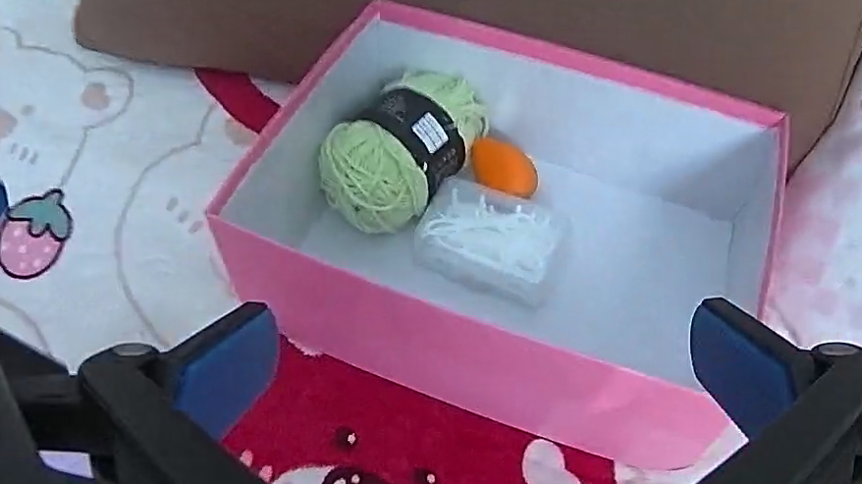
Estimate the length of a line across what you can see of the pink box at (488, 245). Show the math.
True size ≈ 23.2 cm
Edge pixels: (442, 399), (550, 45)
Size in the image = √((550 − 442)² + (399 − 45)²) = 370 px
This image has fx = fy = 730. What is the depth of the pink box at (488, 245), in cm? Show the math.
Distance = focal length × true size / size in the image = 730 × 23.2 / 370 = 45.8 cm
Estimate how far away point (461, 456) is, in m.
0.39
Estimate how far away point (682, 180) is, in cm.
50.0
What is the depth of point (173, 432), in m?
0.07
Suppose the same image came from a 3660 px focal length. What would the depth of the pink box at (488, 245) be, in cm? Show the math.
Distance = focal length × true size / size in the image = 3660 × 23.2 / 370 = 229.5 cm
